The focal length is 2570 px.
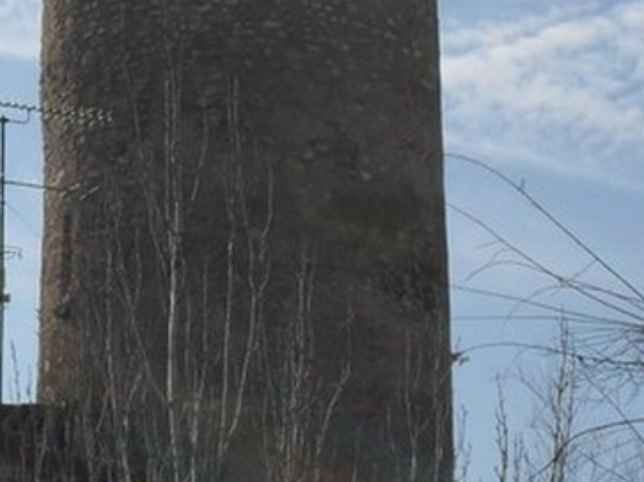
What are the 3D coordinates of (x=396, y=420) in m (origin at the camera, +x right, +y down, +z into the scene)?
(0.48, 1.16, 16.55)

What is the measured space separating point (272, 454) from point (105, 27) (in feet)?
14.4

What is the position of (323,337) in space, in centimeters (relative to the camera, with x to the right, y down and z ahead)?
(1, 62, 1646)

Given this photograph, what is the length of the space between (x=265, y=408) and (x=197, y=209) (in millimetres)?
1978

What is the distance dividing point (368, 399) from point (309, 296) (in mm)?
759

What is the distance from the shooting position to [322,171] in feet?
55.6

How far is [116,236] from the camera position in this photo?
54.6 ft

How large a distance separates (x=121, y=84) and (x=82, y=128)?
40 cm

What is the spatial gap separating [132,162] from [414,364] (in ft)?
7.47

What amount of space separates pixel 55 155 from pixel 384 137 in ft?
7.31

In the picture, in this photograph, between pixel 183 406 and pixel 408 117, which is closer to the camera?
pixel 183 406

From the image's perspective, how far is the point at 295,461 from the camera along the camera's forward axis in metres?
12.2

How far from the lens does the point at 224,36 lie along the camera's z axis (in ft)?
56.0

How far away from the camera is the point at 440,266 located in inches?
689

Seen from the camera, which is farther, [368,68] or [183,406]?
[368,68]

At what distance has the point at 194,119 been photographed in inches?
661

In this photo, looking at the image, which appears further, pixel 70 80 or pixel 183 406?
pixel 70 80

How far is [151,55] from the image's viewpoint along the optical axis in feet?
55.9

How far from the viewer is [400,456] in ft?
53.7

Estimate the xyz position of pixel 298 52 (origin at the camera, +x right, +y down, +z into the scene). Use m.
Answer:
(-0.15, -1.26, 17.11)

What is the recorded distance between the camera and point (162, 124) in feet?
55.2
